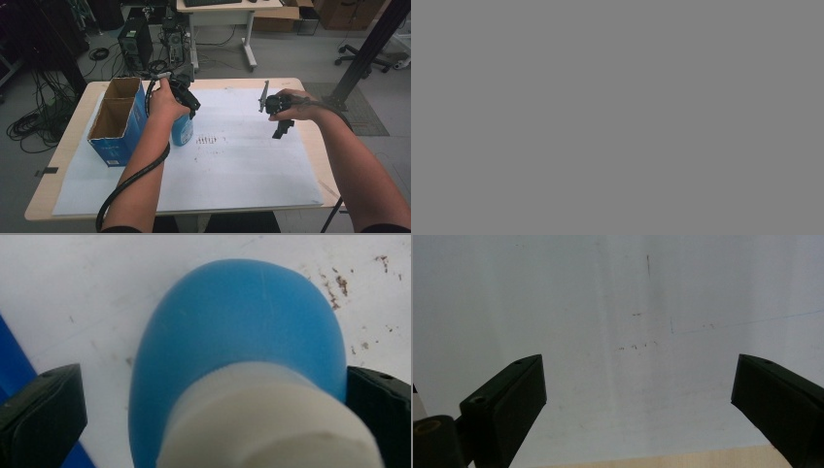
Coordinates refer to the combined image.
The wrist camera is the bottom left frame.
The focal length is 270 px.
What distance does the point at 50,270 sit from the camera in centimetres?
20.5

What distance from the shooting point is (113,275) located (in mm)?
209

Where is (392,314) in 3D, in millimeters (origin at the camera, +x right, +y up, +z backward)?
(149, 30, -230)

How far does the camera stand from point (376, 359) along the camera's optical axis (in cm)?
23.8

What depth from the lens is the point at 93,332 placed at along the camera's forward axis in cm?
21.8

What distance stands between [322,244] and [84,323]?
19.6 centimetres

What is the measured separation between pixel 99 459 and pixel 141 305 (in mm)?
148

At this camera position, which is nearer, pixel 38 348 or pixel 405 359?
pixel 38 348

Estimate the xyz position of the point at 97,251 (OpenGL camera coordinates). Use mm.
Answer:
(-84, 77, -204)

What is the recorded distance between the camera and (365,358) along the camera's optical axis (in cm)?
23.7

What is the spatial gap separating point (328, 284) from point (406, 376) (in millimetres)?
106

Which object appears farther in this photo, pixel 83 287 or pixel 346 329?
pixel 346 329

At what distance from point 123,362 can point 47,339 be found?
6.6cm

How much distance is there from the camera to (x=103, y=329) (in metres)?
0.218

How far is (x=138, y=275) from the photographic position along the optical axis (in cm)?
21.0

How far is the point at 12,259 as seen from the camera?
20.1 cm

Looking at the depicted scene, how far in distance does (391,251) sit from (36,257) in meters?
0.273

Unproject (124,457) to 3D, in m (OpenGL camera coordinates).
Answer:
(-0.075, -0.098, -0.245)

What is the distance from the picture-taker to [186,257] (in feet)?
0.687

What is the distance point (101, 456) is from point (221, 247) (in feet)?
0.687

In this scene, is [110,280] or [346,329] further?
[346,329]
